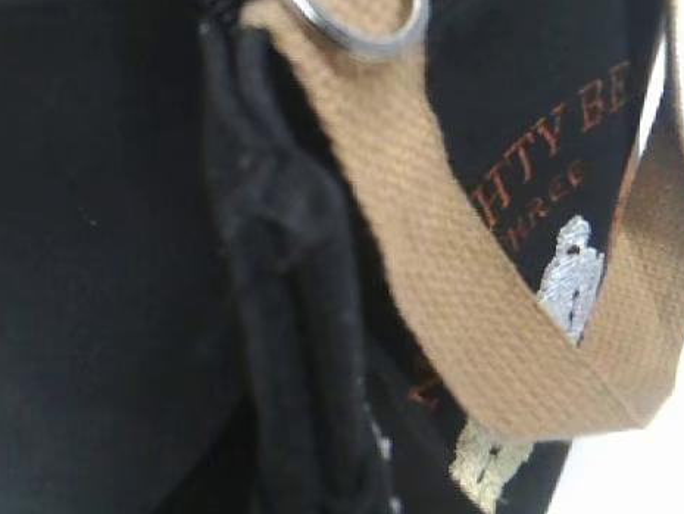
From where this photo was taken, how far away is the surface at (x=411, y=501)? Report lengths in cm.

Somewhere near 8.2 cm.

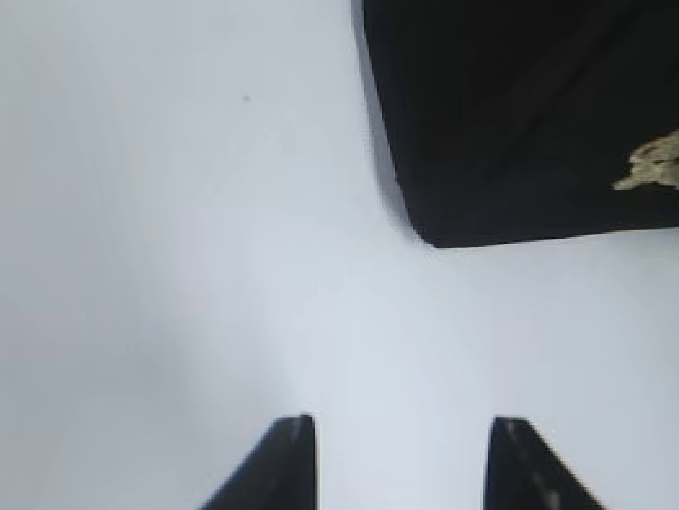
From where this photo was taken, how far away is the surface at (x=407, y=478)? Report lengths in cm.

Somewhere near 27.3 cm.

